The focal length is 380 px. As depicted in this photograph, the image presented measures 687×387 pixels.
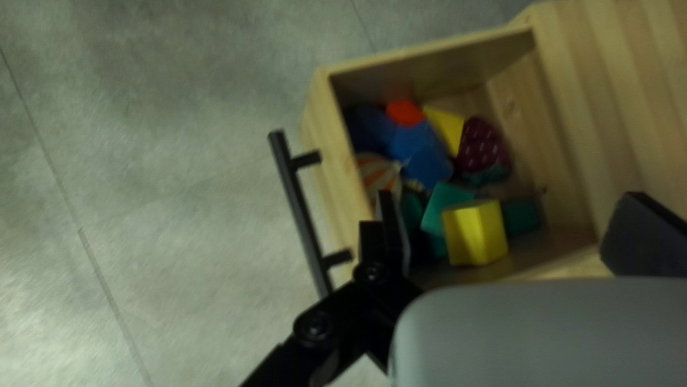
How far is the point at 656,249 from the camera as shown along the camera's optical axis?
0.409ft

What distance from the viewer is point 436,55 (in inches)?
9.17

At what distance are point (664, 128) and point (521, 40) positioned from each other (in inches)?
4.10

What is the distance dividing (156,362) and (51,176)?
17.7cm

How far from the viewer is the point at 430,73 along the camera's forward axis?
26.9cm

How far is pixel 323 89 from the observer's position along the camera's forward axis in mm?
213

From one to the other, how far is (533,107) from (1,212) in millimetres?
436

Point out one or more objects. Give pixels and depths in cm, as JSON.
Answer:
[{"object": "drawer", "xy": [331, 157], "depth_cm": 24.1}]

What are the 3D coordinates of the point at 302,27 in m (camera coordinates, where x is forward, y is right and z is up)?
(0.371, -0.039, 0.163)

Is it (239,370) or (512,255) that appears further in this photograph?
(239,370)

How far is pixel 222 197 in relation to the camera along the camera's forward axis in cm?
34.1

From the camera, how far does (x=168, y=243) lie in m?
0.33

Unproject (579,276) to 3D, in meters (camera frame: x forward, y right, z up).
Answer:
(0.235, 0.146, -0.051)

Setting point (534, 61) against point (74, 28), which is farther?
point (74, 28)

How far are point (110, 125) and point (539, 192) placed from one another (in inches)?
14.75

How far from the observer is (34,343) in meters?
0.30

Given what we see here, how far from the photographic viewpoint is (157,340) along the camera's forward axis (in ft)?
1.04

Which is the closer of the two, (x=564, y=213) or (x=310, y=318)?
(x=310, y=318)
